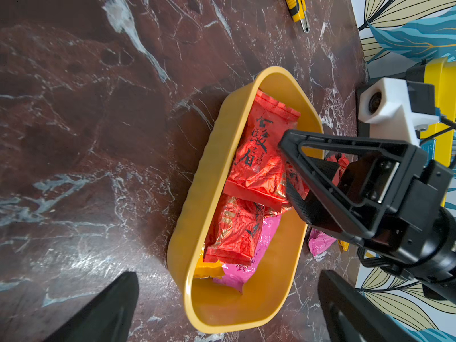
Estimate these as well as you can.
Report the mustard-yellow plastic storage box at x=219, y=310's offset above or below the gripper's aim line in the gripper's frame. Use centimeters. 11.4 down
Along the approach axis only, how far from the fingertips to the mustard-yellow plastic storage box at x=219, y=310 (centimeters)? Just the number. 4.9
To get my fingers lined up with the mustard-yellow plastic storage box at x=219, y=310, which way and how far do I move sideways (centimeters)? 0.7 left
